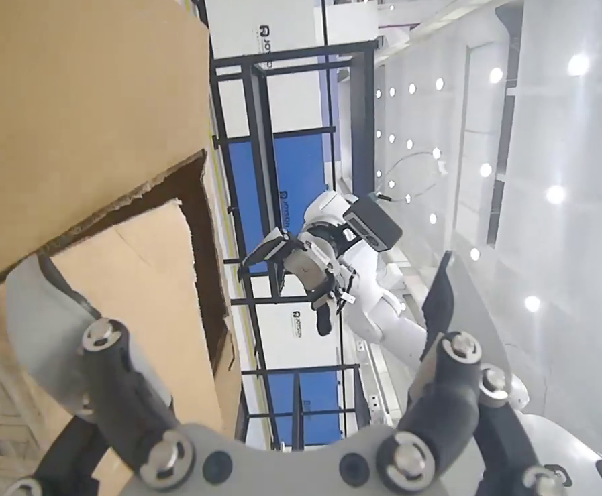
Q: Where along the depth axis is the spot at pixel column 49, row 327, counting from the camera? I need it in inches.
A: Roughly 3.1 inches
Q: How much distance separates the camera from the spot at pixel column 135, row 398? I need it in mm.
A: Roughly 71 millimeters
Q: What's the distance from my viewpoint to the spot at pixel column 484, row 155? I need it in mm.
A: Roughly 5095 millimeters
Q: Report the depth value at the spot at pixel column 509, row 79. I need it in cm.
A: Roughly 453.6 centimeters
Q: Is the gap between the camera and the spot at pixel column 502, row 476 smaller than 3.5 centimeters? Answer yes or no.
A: No
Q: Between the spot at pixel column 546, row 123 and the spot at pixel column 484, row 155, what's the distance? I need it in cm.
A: Roughly 97.7 centimeters
